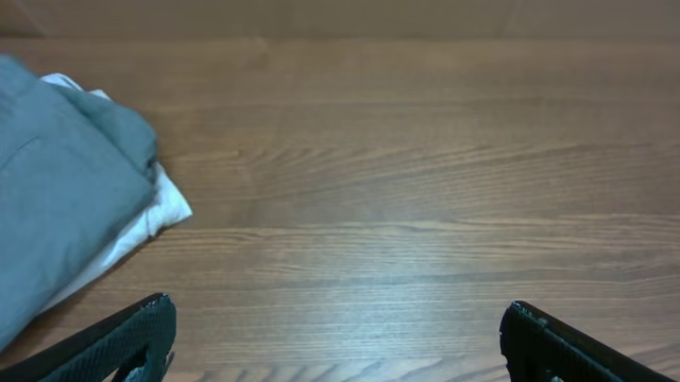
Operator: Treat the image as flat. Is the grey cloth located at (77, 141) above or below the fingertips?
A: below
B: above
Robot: B
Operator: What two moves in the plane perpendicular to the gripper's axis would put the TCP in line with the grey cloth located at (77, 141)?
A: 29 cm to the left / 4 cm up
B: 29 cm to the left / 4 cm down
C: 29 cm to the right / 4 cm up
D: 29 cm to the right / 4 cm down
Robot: B
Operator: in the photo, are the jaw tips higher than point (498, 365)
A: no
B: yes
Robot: B
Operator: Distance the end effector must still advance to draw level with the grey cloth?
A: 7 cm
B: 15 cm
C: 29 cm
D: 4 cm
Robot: C
